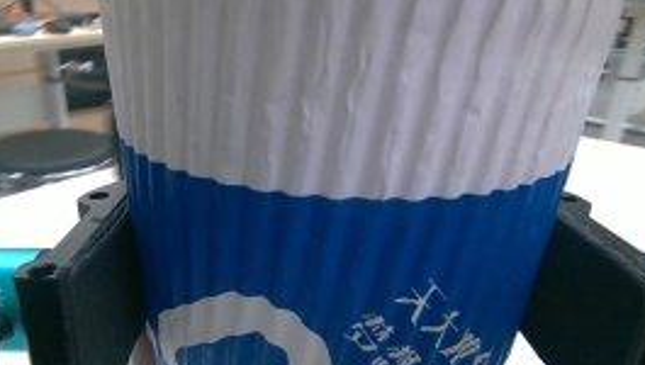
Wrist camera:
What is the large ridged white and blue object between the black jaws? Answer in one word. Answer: Cup
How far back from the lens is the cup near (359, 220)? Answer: 0.059 meters
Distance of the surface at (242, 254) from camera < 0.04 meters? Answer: no
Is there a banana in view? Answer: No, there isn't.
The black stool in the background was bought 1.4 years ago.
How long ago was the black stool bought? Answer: 1.4 years ago
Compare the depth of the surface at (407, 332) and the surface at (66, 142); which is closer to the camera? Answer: the surface at (407, 332)
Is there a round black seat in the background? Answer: Yes, on the left.
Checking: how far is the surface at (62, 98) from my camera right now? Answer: 1.831 meters
